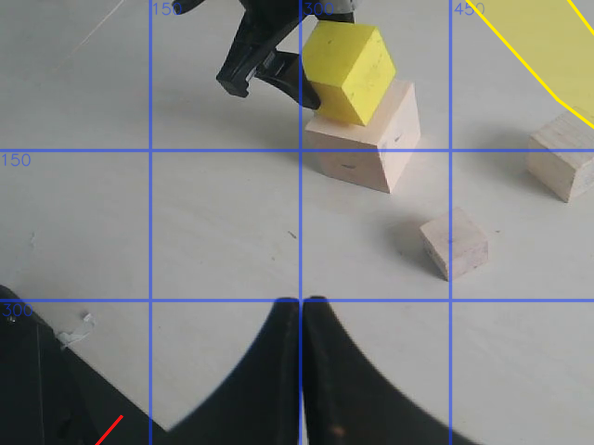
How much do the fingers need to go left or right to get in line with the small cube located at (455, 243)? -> Right: 13.3cm
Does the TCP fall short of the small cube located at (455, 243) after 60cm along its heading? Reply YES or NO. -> NO
